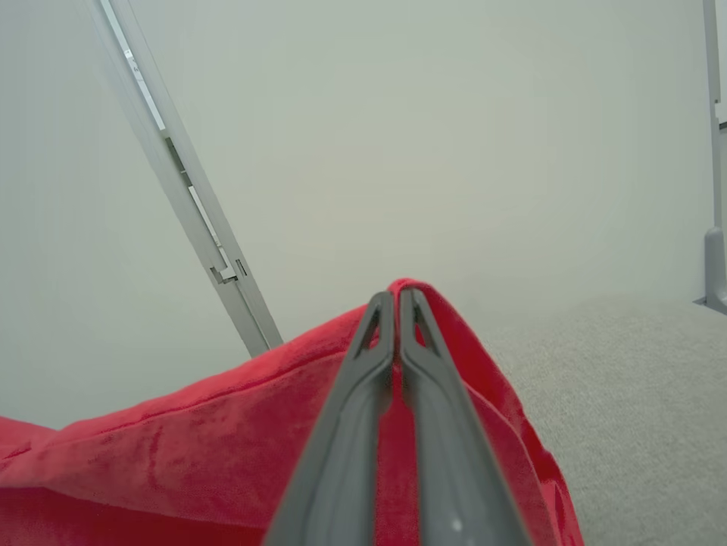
Prompt: Give the depth of the pale wall seen at (429, 151) relative to the camera.
Response: 683mm

Prompt: What's the distance to the spot at (406, 212) from the camera position?
Response: 715mm

Prompt: Looking at this photo, would you say the spot at (286, 45) is nearer to the camera than the spot at (697, 414)? Write 1 for yes and 0 for no.
Response: 0

Prompt: Is it the spot at (288, 95) or the spot at (114, 318) that's farther from the camera?
Response: the spot at (114, 318)

Prompt: Is the separation between the spot at (570, 149) and the camera under 380mm? Write 1 for yes and 0 for no.
Response: 0

Prompt: How far does the spot at (288, 95) sit from the pale wall seen at (429, 151)?
Response: 267mm

